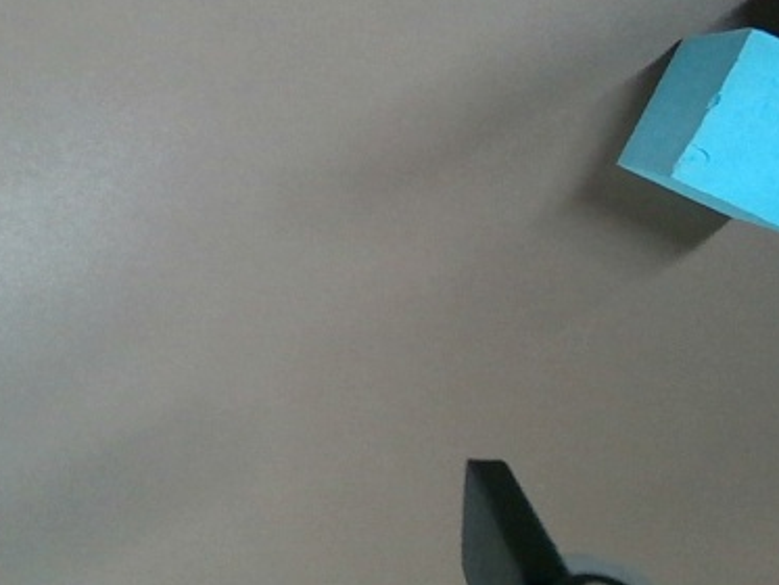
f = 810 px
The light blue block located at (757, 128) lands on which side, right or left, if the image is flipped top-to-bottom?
Right.
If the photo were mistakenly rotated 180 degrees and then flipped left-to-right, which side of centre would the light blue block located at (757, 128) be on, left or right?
Right.
